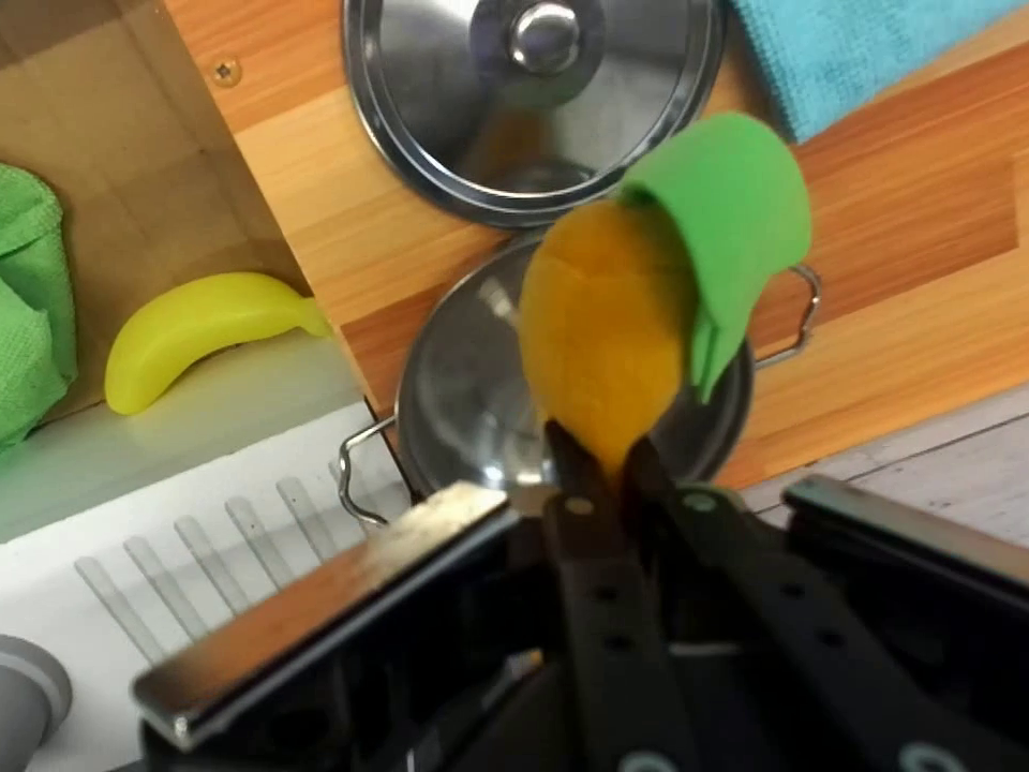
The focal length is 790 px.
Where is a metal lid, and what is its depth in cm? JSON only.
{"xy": [471, 97], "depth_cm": 20.6}
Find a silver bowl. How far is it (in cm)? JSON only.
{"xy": [458, 371], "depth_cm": 22.6}
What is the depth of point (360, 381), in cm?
24.0
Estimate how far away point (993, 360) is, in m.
0.255
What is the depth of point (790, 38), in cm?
19.4
